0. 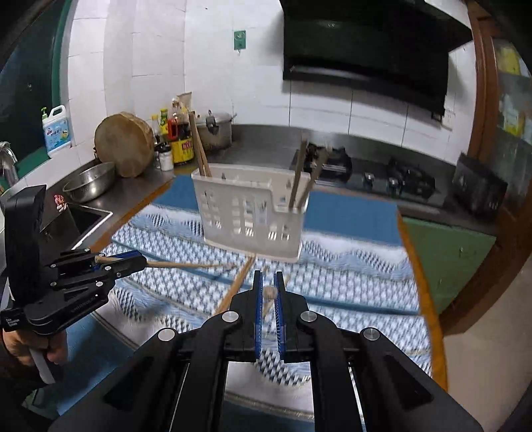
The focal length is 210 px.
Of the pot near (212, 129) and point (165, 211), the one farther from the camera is the pot near (212, 129).
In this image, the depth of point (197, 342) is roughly 6 cm.
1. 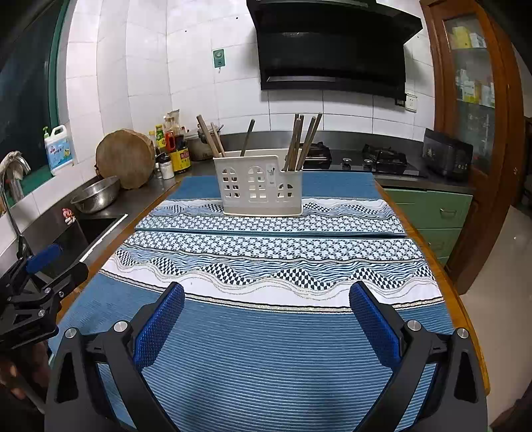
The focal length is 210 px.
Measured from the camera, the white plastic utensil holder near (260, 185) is 44 cm away.
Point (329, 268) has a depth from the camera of 32 cm.
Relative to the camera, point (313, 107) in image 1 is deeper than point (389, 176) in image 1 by 31 cm.
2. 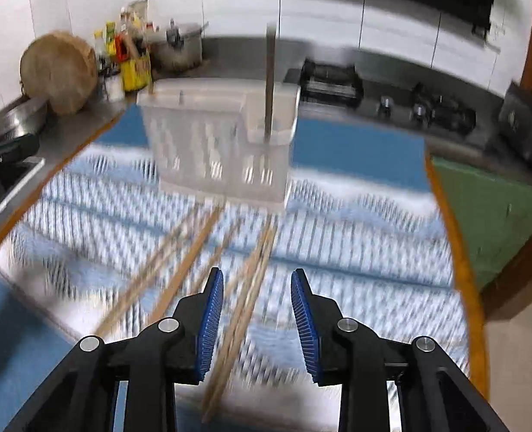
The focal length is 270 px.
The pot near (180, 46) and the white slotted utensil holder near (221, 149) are 68 cm apart.
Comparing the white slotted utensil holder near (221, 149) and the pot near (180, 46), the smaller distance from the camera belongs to the white slotted utensil holder.
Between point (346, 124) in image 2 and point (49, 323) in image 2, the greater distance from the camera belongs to point (346, 124) in image 2.
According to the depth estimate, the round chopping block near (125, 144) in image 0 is 67 cm from the camera.
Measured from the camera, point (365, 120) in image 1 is 105 cm away.
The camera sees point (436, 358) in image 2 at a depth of 6 cm.
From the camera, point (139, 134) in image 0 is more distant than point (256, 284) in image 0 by 52 cm.
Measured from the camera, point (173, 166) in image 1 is 91 cm away.
